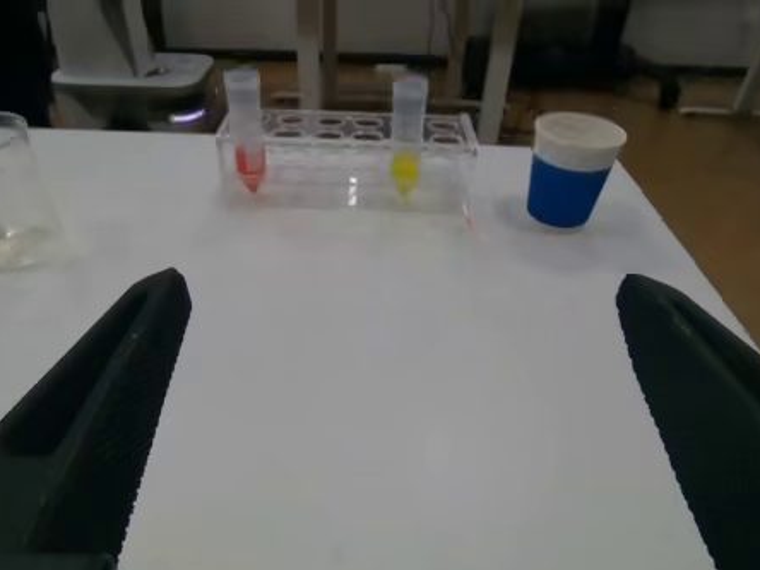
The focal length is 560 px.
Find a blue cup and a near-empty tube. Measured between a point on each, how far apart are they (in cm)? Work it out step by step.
Blue cup: at (581, 139), depth ≈ 50.9 cm
Near-empty tube: at (242, 77), depth ≈ 48.5 cm
Offset in the image plane ≈ 31.0 cm
Depth offset = 50.9 − 48.5 = 2.4 cm
Straight-line distance = √(offset in the image plane² + depth offset²) = √(31.0² + 2.4²) = 31.1 cm
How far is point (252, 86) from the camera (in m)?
0.484
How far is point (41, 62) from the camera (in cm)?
164.9
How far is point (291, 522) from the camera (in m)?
0.302
